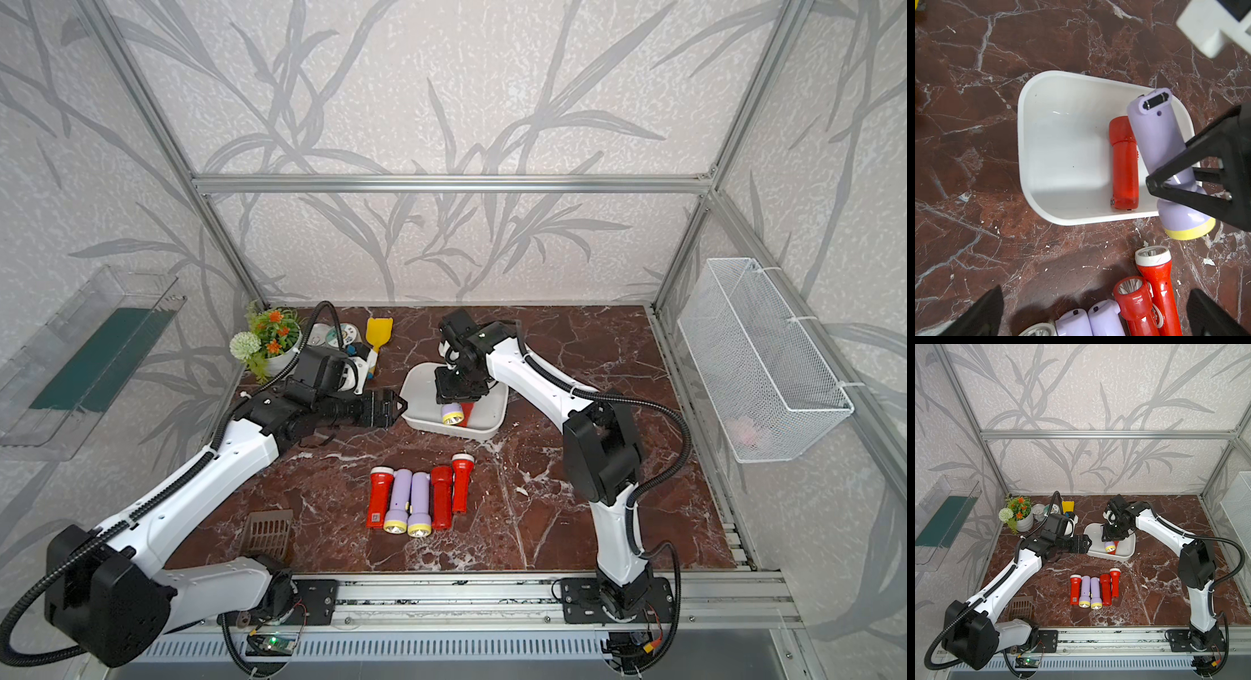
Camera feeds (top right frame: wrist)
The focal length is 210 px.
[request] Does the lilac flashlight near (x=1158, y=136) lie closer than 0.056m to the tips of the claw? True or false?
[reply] false
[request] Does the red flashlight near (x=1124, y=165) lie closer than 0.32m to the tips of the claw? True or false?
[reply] true
